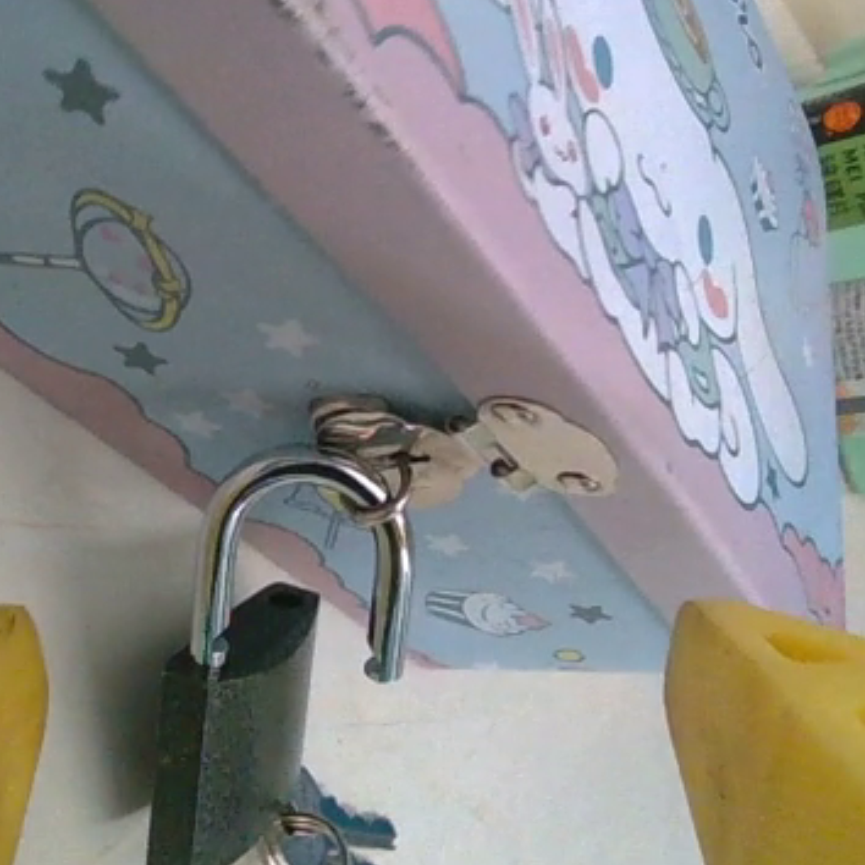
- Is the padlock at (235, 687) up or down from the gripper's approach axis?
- Down.
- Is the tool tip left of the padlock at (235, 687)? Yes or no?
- No.
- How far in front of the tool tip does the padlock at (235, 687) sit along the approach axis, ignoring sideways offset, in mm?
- 20 mm.
